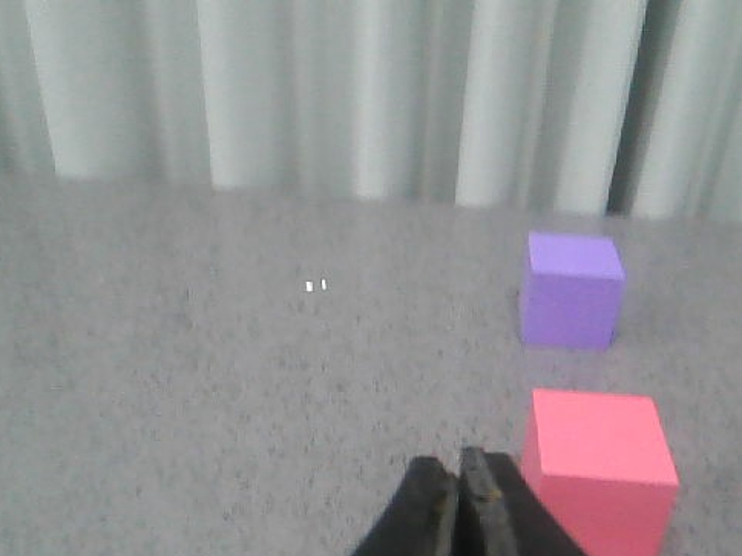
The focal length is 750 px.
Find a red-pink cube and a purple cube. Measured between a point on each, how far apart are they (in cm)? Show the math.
Red-pink cube: at (597, 466), depth ≈ 32.5 cm
Purple cube: at (572, 290), depth ≈ 48.9 cm
Difference in the image plane ≈ 8.7 cm
Depth difference = 48.9 - 32.5 = 16.4 cm
Total distance = √(difference in the image plane² + depth difference²) = √(8.7² + 16.4²) = 18.6 cm
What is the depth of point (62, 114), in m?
0.667
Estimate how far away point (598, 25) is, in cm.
64.1
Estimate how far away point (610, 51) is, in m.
0.647
